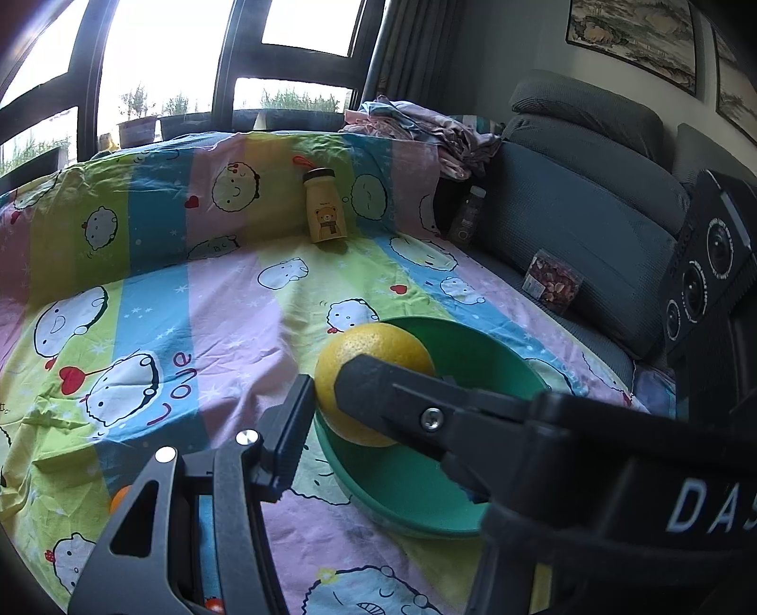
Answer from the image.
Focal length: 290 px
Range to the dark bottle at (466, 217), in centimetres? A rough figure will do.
About 68 cm.

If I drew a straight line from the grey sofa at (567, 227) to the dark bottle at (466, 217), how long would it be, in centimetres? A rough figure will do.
About 26 cm.

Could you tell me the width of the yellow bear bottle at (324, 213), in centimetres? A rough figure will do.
About 7 cm.

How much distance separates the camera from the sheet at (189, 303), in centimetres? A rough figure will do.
About 32 cm.

